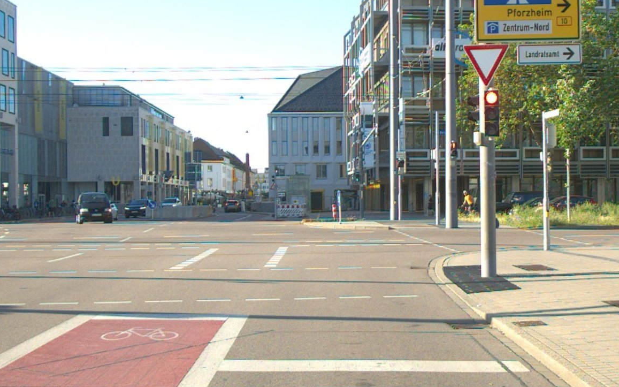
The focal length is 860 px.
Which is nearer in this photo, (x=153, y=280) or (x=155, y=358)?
(x=155, y=358)

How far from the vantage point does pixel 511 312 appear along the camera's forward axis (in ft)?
35.6

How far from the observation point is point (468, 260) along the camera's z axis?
19223 mm

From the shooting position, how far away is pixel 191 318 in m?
10.7

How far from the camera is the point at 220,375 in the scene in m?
7.24

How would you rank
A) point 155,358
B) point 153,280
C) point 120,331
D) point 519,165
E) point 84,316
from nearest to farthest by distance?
point 155,358 → point 120,331 → point 84,316 → point 153,280 → point 519,165

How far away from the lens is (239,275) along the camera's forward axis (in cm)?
1623

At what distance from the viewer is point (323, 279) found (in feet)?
50.2

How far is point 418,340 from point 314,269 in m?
8.48

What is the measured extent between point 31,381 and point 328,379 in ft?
7.74

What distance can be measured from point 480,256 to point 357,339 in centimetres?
1223

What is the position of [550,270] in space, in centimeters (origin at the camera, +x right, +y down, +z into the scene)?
(471, 143, 1661)

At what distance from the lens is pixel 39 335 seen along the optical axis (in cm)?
933

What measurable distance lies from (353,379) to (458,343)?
1.98 m

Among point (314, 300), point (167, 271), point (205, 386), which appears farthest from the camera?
point (167, 271)

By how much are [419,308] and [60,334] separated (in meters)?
4.73

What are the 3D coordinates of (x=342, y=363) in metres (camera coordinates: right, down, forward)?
(0.30, 1.46, 7.77)

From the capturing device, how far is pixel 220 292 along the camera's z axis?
1337cm

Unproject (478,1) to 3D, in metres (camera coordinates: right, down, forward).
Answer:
(3.04, -3.31, 15.46)

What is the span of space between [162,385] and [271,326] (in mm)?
3236

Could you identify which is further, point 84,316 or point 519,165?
point 519,165

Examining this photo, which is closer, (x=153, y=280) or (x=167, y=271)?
(x=153, y=280)

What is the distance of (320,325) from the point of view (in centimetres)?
1008
